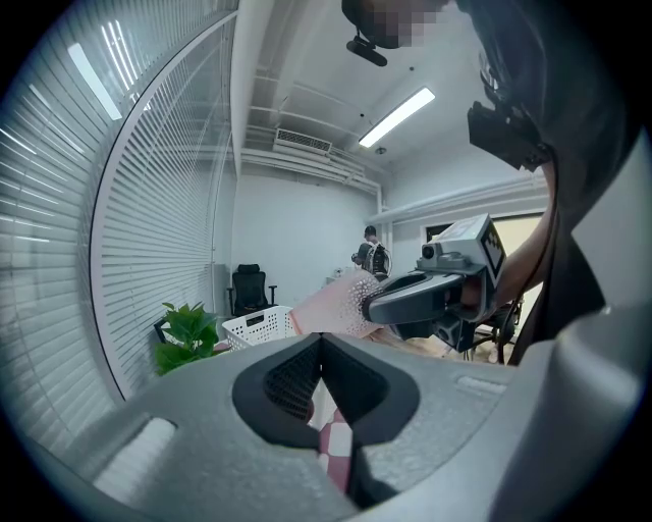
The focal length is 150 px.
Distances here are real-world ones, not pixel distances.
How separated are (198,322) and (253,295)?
2092 millimetres

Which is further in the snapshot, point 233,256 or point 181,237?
point 233,256

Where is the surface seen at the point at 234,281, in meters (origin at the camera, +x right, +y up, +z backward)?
(-1.336, -0.351, -2.141)

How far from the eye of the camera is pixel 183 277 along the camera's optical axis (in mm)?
614

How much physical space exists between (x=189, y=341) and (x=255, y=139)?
2.986 meters

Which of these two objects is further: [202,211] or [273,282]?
[273,282]

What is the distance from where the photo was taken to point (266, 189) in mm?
2565

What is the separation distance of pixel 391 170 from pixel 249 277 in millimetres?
3714

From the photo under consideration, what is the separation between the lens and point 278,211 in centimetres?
266.2

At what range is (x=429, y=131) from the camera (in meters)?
1.894

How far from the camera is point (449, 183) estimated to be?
6.703 ft

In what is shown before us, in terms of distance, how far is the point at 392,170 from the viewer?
3089 mm

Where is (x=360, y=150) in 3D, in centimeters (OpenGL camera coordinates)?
(75.6, 220.4, -270.0)

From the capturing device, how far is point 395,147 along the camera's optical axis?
2492 millimetres

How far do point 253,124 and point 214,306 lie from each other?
107.58 inches

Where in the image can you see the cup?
[331,307]

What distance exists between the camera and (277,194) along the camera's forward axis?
2.656 meters

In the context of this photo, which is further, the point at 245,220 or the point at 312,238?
the point at 312,238
